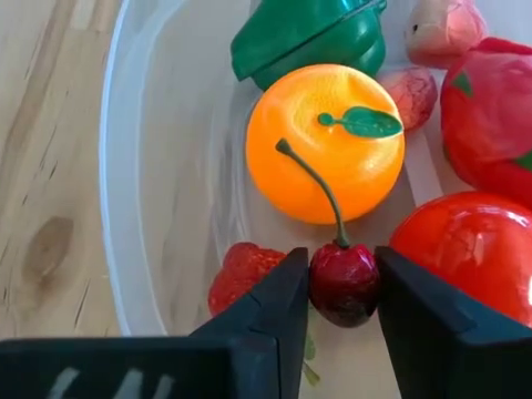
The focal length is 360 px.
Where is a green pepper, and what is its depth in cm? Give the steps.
Pixel: (305, 39)
Edge pixels: (231, 45), (385, 45)
Span in the image = 385 - 231 = 154 px
True span: about 6.3 cm
Distance from the camera = focal length * true span / span in the image = 360 * 6.3 / 154 = 14.7 cm
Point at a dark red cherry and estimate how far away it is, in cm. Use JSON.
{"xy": [344, 282], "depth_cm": 9.2}
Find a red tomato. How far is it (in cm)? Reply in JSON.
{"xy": [482, 261], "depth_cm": 10.4}
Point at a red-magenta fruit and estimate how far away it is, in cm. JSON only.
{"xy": [527, 123], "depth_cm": 11.2}
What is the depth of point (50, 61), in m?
0.18
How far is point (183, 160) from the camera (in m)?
0.17
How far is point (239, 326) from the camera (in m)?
0.06
